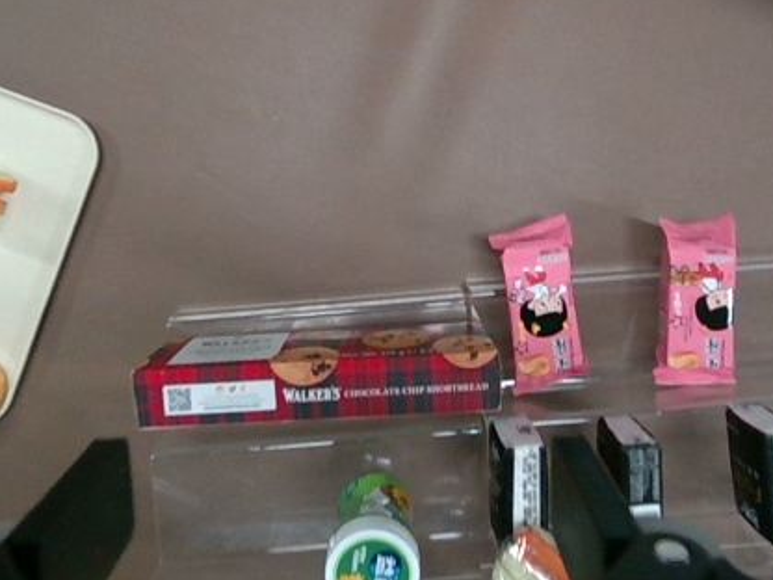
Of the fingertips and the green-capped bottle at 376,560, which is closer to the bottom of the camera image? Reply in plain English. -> The green-capped bottle at 376,560 is nearer the bottom of the camera image than the fingertips.
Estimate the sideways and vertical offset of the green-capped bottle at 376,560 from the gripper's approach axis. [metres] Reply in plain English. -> It's 0.001 metres left and 0.184 metres down.
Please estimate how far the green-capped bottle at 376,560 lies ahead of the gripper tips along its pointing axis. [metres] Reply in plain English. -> 0.229 metres forward.
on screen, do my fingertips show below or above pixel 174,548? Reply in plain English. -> In the photo, the fingertips are above pixel 174,548.
